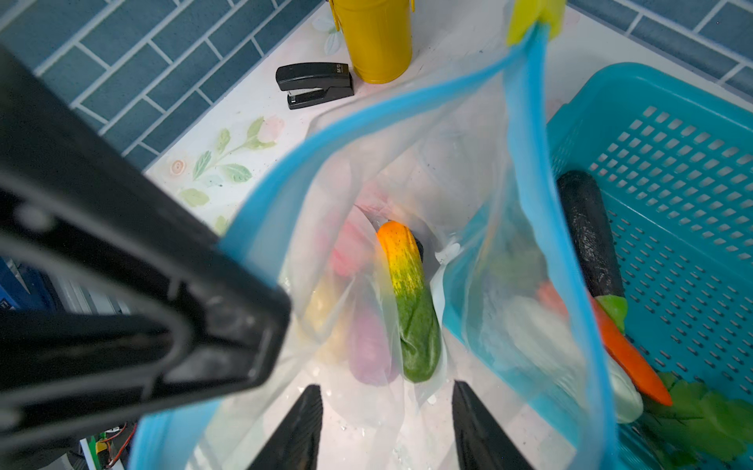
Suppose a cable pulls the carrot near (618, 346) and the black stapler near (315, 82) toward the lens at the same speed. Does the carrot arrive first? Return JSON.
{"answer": "yes"}

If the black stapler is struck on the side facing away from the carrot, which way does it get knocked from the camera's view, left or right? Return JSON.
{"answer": "right"}

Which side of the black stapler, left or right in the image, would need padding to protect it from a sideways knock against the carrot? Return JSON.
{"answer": "right"}

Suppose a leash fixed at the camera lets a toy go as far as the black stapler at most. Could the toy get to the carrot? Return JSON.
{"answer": "yes"}

